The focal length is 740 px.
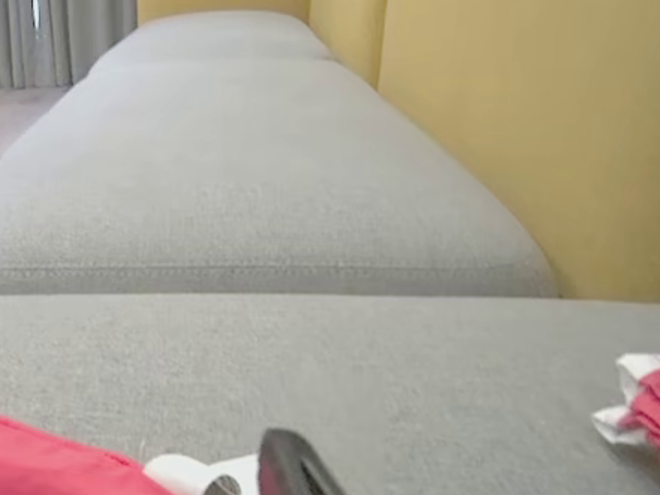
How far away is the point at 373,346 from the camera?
0.38 meters

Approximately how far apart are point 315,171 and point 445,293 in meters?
0.19

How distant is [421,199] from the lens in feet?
2.28

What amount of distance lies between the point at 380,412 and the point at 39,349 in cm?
15.9

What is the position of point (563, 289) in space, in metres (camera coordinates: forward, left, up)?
(0.700, -0.187, -0.039)

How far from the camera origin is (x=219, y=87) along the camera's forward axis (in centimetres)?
115.1

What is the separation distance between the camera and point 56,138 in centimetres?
85.0

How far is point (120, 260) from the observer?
1.882ft

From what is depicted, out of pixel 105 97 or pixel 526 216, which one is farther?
pixel 105 97

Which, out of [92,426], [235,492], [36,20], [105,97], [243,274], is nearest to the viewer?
[235,492]

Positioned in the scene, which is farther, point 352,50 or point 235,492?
point 352,50

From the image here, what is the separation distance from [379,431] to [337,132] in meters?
0.62

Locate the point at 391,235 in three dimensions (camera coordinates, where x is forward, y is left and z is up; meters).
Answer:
(0.627, -0.045, 0.008)

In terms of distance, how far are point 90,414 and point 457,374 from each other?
0.541ft

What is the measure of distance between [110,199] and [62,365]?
34.6 cm

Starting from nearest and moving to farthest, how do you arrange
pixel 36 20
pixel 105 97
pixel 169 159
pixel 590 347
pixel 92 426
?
pixel 92 426 < pixel 590 347 < pixel 169 159 < pixel 105 97 < pixel 36 20

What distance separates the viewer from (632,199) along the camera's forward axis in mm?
629

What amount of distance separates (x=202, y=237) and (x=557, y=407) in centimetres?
33.7

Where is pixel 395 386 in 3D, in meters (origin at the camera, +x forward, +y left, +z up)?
(0.334, -0.028, -0.060)

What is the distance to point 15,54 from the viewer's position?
343.6 cm

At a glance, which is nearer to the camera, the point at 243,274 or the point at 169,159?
the point at 243,274

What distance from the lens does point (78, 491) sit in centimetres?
21.6

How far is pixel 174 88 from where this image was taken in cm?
112.5
